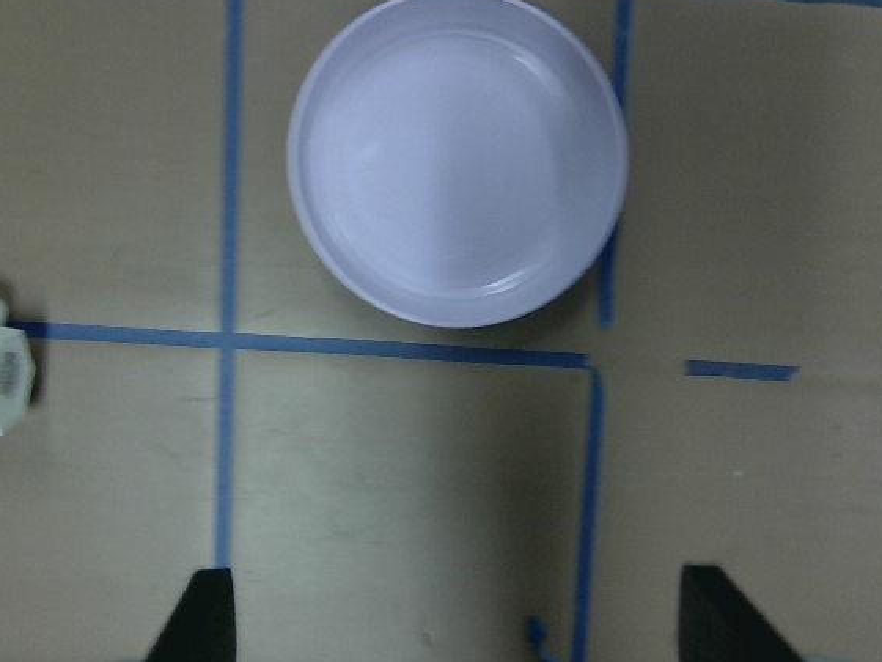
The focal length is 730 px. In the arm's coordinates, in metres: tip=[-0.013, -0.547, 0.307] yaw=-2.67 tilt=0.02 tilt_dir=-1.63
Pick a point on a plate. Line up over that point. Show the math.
Plate: at (456, 139)
Going straight down, the gripper lands at: (418, 359)
Offset right in the picture ~ 0.024 m
Offset up in the picture ~ 0.139 m
Picture right, in the arm's axes = (cos(yaw), sin(yaw)) = (cos(-2.67), sin(-2.67)) = (-0.891, -0.454)
Picture up, in the arm's axes = (-sin(yaw), cos(yaw)) = (0.454, -0.891)
Move = offset right * picture right + offset up * picture up = 0.024 * (-0.891, -0.454) + 0.139 * (0.454, -0.891) = (0.042, -0.135) m
Goal = tip + move = (-0.013, -0.547) + (0.042, -0.135) = (0.029, -0.682) m
Distance to move = sqrt(0.042**2 + (-0.135)**2) = 0.141 m
Lined up already (within 0.02 m)? 0.141 >= 0.02, so no
